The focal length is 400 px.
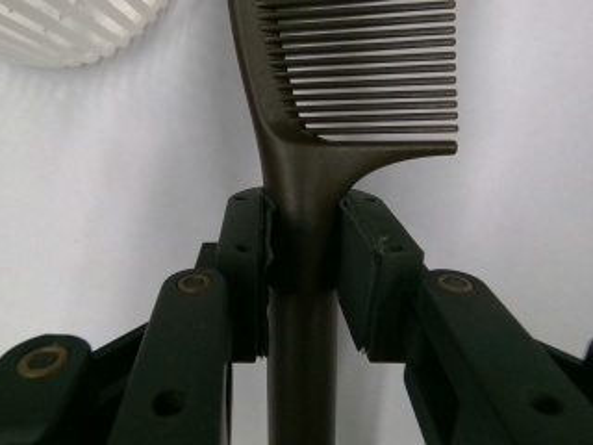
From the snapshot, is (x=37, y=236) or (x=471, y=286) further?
(x=37, y=236)

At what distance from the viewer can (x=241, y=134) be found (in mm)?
140

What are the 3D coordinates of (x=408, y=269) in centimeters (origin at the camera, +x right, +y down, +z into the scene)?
(2.1, 0.9, 7.8)

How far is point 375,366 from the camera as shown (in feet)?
0.45

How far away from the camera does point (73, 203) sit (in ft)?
0.49

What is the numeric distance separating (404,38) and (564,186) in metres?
0.07

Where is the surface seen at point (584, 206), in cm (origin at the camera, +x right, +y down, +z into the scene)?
(8.9, -0.5, 12.8)

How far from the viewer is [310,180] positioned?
0.10m

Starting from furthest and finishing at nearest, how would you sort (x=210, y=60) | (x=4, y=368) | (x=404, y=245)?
(x=210, y=60) → (x=404, y=245) → (x=4, y=368)

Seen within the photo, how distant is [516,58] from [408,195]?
53 millimetres

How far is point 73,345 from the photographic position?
0.198ft

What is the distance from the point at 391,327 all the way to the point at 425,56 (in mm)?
62

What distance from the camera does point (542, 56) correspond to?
0.13 meters

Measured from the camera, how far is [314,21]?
9.5cm

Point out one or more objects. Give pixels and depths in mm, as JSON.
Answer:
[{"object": "dark comb", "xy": [317, 139], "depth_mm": 97}]

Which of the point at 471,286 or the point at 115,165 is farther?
the point at 115,165

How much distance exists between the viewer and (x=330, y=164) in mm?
96

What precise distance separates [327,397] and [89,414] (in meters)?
0.06
